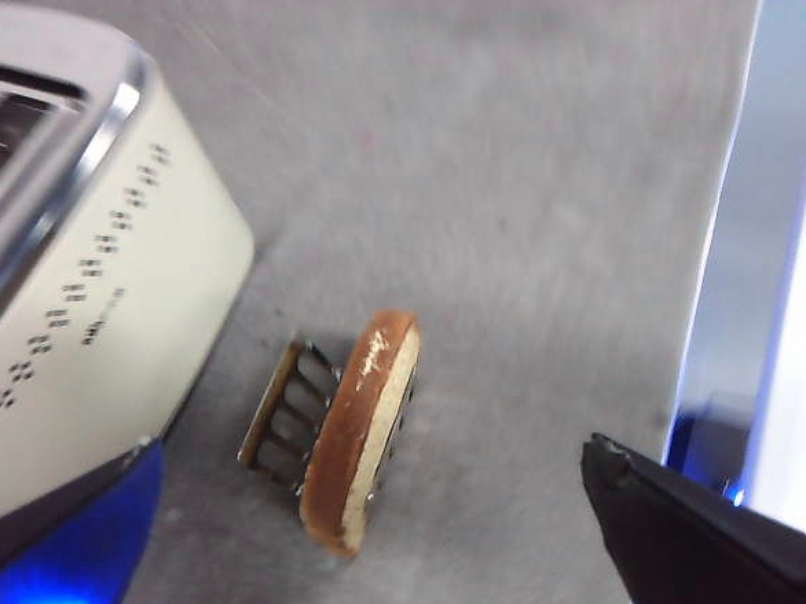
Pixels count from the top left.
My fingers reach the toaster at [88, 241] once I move 13 cm to the left, 1 cm up and 17 cm forward.
